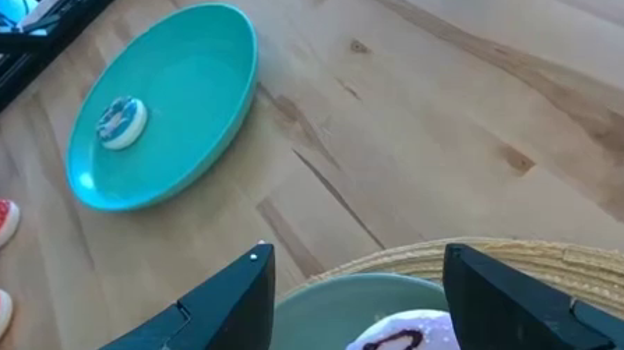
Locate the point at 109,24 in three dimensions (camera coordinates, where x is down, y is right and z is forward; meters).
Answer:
(-0.177, -0.238, 0.547)

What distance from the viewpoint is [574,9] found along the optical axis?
261 millimetres

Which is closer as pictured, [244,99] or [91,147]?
[244,99]

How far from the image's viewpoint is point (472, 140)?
252mm

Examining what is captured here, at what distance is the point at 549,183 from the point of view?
0.22 metres

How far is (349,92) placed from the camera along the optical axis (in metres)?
0.31

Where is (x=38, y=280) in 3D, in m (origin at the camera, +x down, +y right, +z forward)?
(0.088, -0.227, 0.378)

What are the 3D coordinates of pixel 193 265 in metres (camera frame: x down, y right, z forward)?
(0.061, -0.079, 0.305)

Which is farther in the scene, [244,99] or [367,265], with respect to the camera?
[244,99]

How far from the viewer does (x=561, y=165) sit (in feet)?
0.73

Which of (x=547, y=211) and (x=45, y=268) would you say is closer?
(x=547, y=211)

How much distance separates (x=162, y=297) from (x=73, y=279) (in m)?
0.10

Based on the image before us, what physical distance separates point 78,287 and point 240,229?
15.1cm

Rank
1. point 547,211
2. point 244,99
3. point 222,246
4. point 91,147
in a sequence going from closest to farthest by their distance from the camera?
point 547,211
point 222,246
point 244,99
point 91,147

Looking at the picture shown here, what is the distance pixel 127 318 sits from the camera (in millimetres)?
311

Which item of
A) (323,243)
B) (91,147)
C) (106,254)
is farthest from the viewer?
(91,147)

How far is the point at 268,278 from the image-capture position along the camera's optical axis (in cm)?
9.4

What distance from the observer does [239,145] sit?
33.9 cm

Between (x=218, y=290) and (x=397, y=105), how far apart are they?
229 millimetres

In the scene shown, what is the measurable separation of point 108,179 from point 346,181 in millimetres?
219

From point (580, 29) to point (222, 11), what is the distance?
0.895 ft

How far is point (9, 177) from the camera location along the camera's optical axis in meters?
0.49

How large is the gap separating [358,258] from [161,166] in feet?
0.63
